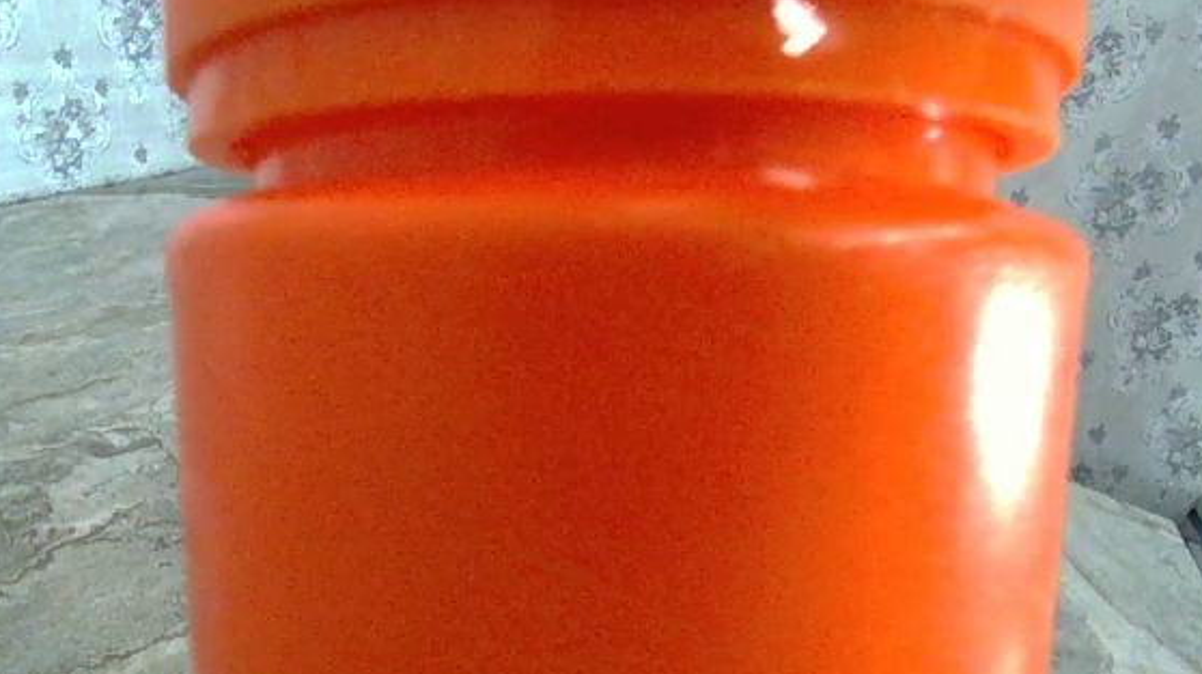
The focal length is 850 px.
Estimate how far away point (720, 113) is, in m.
0.04
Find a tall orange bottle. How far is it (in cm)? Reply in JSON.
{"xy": [627, 339], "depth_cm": 4.3}
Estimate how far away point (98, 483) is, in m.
0.31
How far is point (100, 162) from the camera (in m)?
0.55
